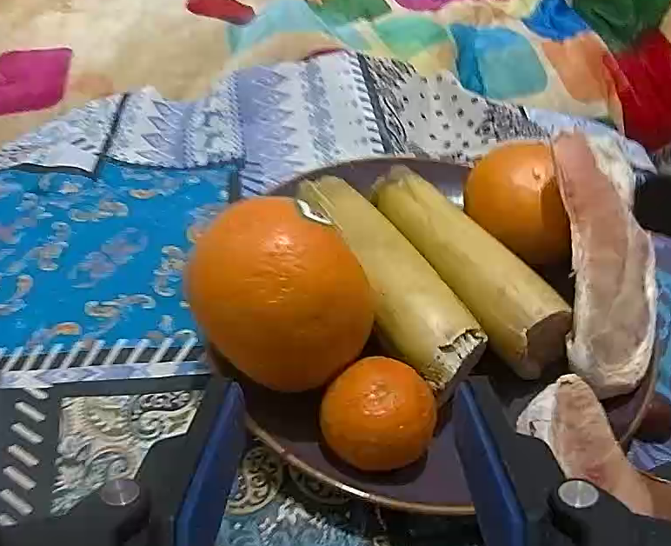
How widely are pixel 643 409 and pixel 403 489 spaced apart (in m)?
0.10

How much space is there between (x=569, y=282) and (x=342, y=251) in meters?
0.13

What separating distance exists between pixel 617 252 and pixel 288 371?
137mm

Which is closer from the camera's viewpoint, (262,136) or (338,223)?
(338,223)

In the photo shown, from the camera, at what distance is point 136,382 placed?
200 mm

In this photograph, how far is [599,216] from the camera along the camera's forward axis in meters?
0.20

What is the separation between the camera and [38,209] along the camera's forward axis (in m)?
0.26

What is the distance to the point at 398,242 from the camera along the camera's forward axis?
0.698 feet

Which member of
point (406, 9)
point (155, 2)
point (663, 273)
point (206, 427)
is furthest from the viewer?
point (406, 9)

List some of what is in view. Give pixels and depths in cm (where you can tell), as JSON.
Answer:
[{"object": "blanket", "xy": [350, 26]}, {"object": "brown plate", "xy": [437, 491], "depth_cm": 15.8}]

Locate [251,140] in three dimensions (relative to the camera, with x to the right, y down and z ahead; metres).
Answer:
(-0.068, -0.107, 0.421)

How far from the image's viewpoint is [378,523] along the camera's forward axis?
16.6 cm

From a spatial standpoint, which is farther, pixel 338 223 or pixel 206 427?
pixel 338 223

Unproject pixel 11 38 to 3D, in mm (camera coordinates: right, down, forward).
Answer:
(-353, -249, 460)

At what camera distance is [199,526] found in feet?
0.26

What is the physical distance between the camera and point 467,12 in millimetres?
603

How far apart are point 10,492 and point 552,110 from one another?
57.3cm

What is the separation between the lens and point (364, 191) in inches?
10.81
